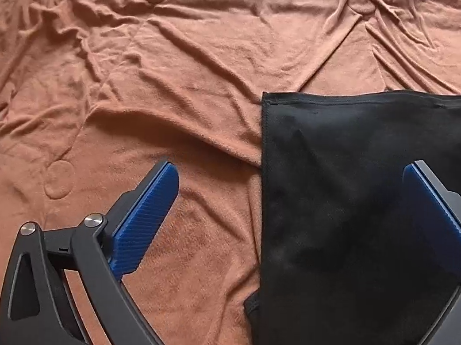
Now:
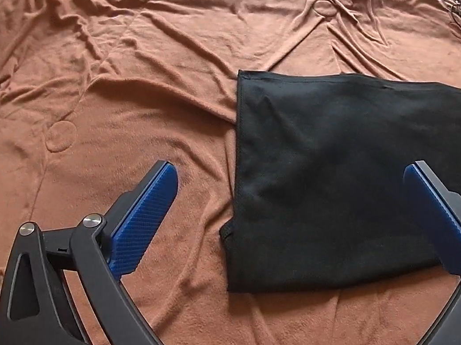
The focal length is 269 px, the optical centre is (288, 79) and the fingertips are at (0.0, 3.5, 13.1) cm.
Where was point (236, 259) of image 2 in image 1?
[264, 336]
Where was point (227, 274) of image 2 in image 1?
out of view
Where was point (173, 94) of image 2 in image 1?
[181, 129]
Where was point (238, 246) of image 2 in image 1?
[265, 321]
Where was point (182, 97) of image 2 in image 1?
[193, 133]
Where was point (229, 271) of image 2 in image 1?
out of view
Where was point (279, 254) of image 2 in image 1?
[314, 326]
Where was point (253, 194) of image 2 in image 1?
[283, 259]
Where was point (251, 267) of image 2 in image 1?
[281, 343]
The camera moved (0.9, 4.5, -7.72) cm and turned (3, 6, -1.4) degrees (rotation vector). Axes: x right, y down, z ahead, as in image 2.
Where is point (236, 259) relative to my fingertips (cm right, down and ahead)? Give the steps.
In image 1: (264, 336)
Lens distortion: too large to triangulate
Depth ≈ 20.1 cm
Right of the camera ≈ -4.7 cm
Down from the camera ≈ 16.3 cm
Offset = (right, down, depth) - fingertips = (-4.7, 16.3, 20.1) - (0.0, 3.5, 13.1) = (-4.7, 12.8, 7.0) cm
Would the fingertips close on that exact spot? no
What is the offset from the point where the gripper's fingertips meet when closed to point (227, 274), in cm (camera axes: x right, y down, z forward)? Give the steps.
In image 1: out of view, so can't triangulate
Depth ≈ 20.1 cm
Right of the camera ≈ -5.8 cm
Down from the camera ≈ 18.4 cm
Offset = (right, down, depth) - fingertips = (-5.8, 18.4, 20.1) - (0.0, 3.5, 13.1) = (-5.8, 14.9, 7.0) cm
Would the fingertips close on that exact spot? no
